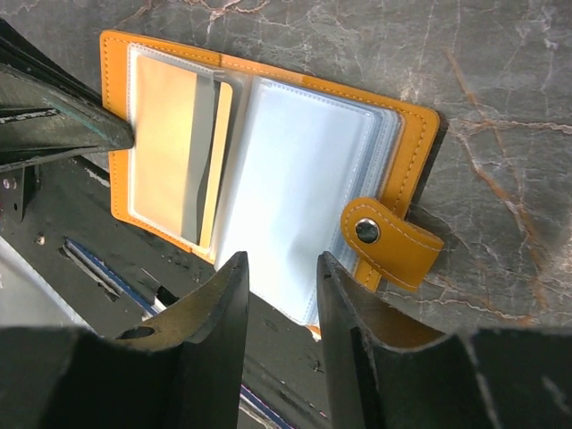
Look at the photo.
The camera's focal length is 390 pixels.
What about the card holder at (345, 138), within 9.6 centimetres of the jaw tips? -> Yes.
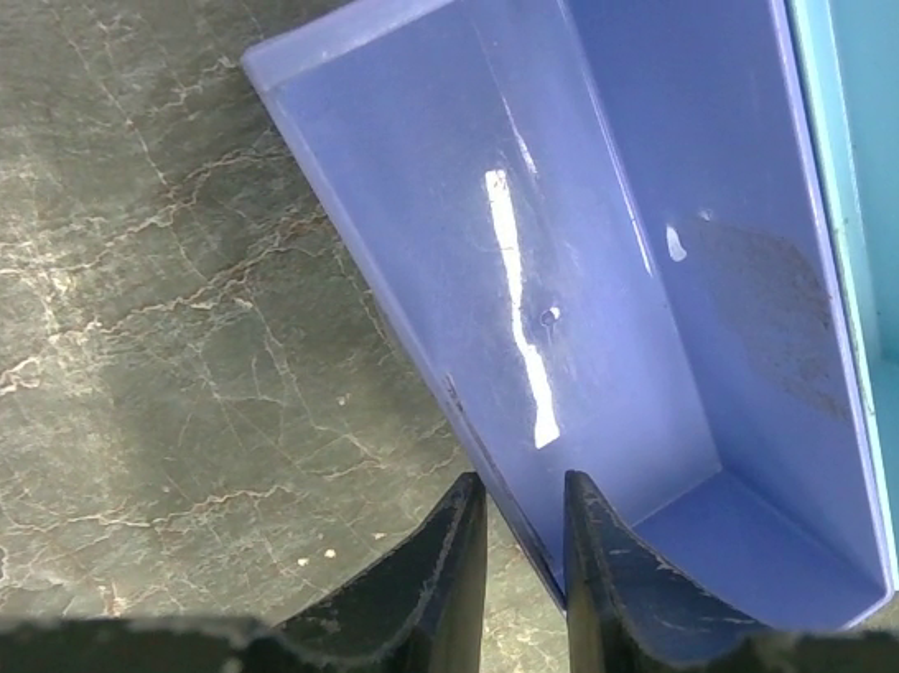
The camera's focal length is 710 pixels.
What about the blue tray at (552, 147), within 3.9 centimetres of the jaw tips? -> No.
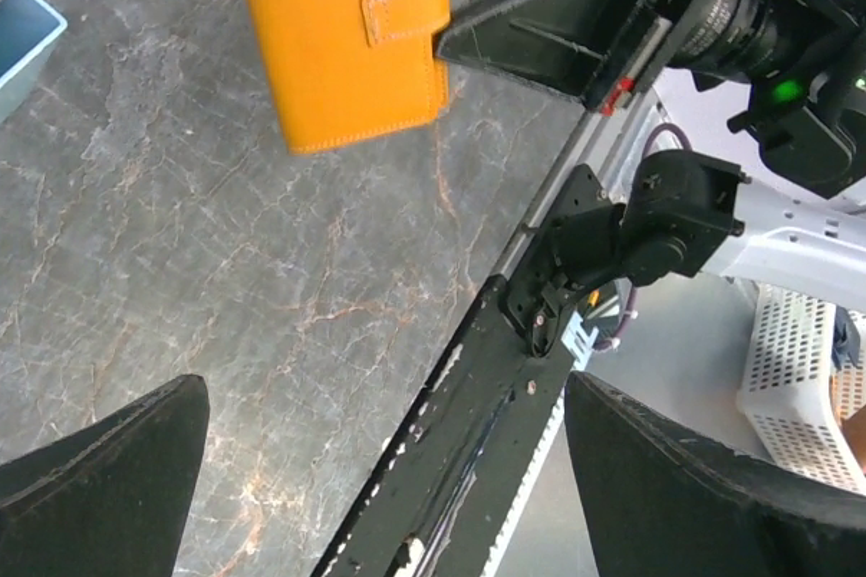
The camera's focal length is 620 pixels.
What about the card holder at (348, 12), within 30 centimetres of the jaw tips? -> Yes.
